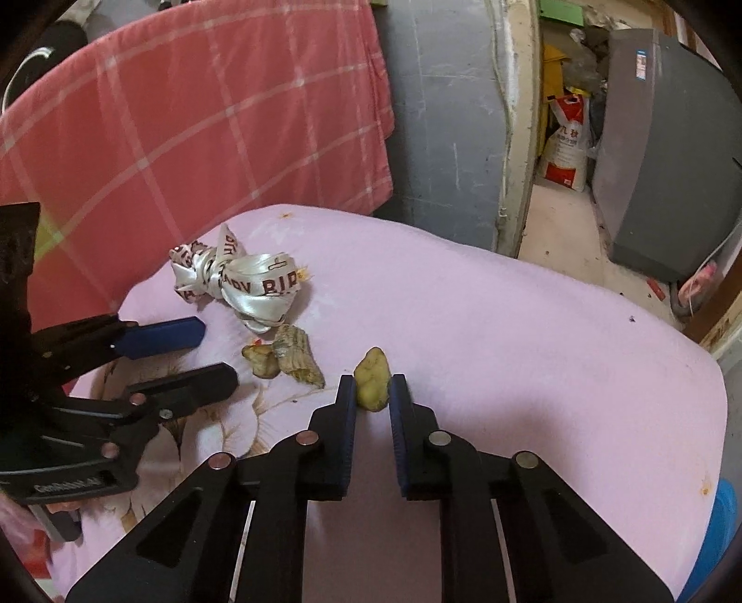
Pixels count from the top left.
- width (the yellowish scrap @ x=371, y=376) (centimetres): 1.5
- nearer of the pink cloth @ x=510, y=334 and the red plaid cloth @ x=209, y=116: pink cloth
